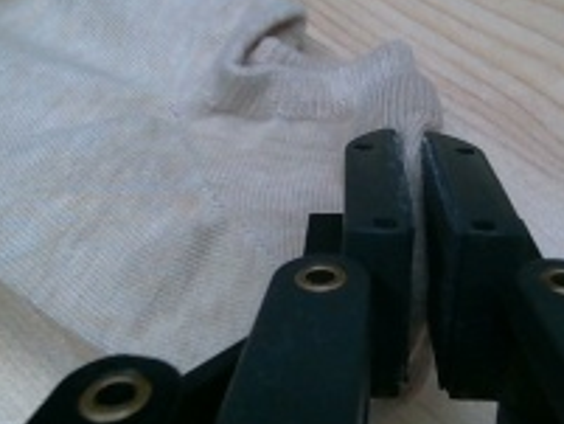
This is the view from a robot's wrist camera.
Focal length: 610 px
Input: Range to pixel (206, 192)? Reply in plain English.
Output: Pixel (206, 192) appears at a camera distance of 11.7 centimetres.
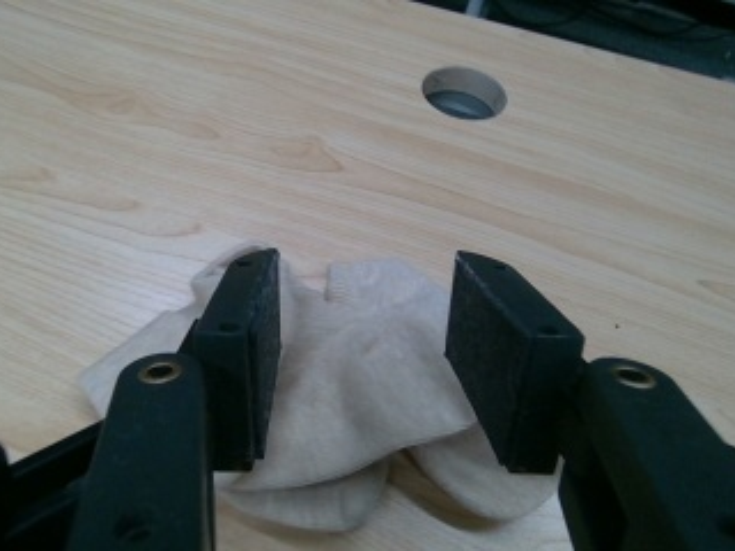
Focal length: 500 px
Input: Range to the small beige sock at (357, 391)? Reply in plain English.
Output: The small beige sock at (357, 391) appears at a camera distance of 15.7 centimetres.
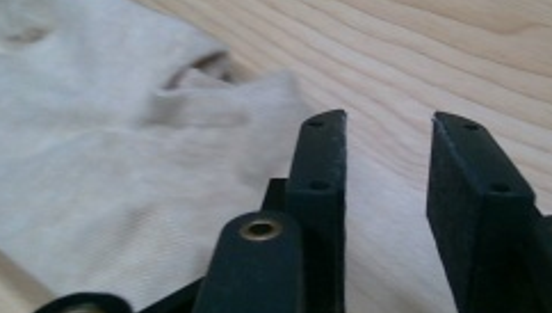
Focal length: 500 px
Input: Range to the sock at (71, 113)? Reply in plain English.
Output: The sock at (71, 113) appears at a camera distance of 15.8 centimetres.
